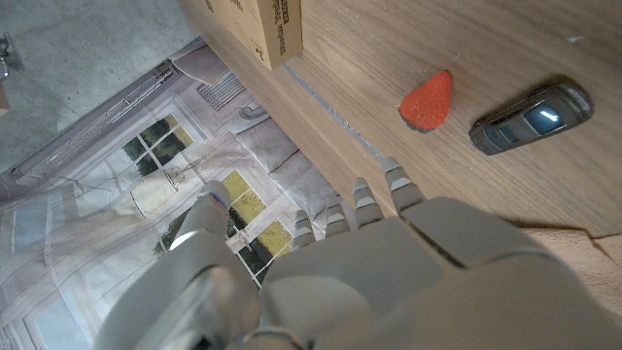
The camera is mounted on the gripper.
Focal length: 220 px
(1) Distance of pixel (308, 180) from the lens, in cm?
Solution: 64.0
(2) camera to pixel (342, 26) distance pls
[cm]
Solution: 26.4
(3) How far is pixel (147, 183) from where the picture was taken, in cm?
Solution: 65.7
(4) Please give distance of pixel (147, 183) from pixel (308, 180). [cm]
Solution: 49.0
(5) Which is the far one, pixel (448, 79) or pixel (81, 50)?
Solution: pixel (81, 50)
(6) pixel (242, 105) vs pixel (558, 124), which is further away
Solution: pixel (242, 105)
